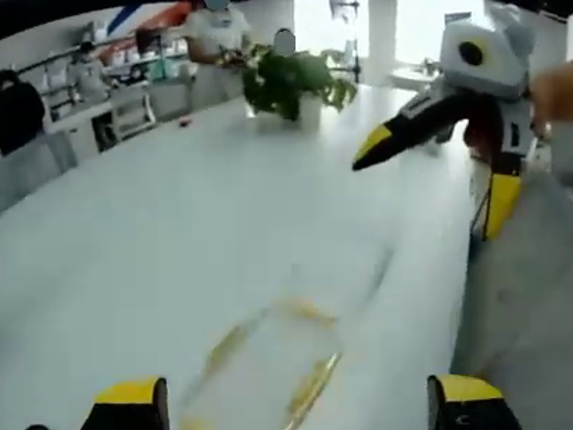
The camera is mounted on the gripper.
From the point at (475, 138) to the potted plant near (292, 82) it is 26.4 inches.
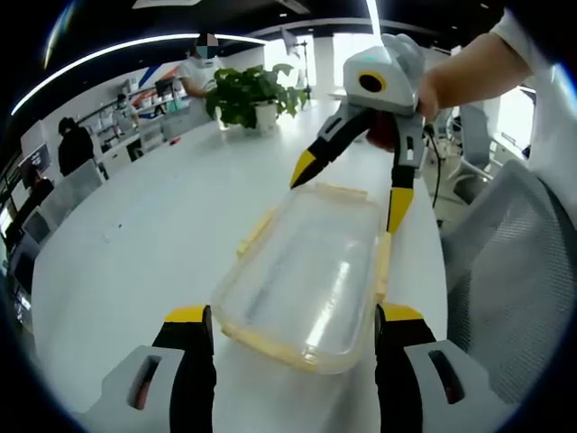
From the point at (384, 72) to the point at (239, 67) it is 269.6 inches.
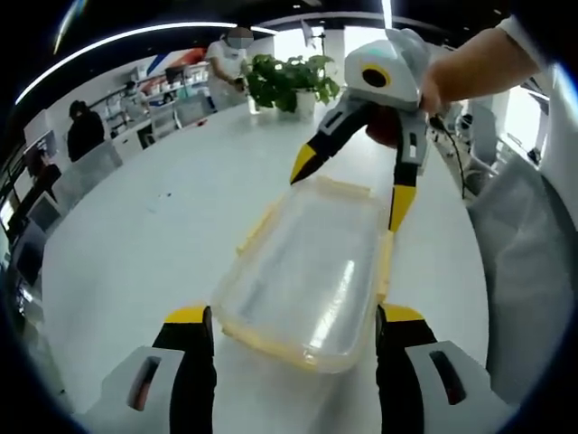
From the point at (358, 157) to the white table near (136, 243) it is 19.2 inches.
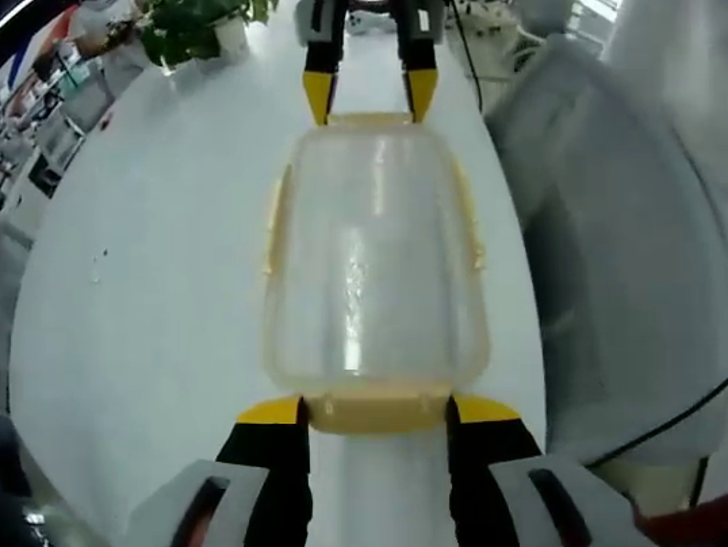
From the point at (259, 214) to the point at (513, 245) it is 11.0 inches.
